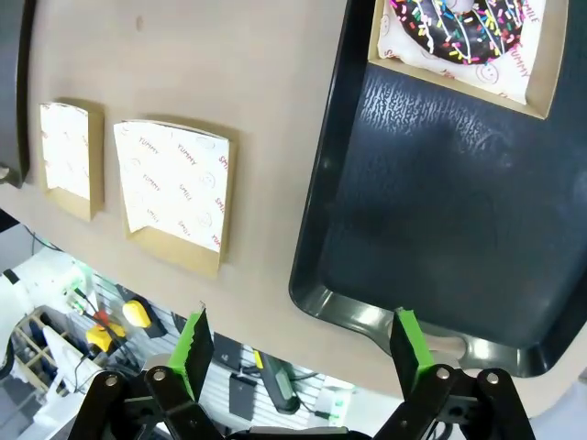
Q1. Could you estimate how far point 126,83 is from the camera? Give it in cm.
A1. It's about 30.9 centimetres away.

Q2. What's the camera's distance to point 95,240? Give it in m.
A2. About 0.426 metres.

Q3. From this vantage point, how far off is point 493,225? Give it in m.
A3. The depth is 0.242 metres.

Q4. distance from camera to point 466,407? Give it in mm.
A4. Close to 81 millimetres.

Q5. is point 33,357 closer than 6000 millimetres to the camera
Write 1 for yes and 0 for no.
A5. 1

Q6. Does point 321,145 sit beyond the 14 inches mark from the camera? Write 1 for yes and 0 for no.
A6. 0

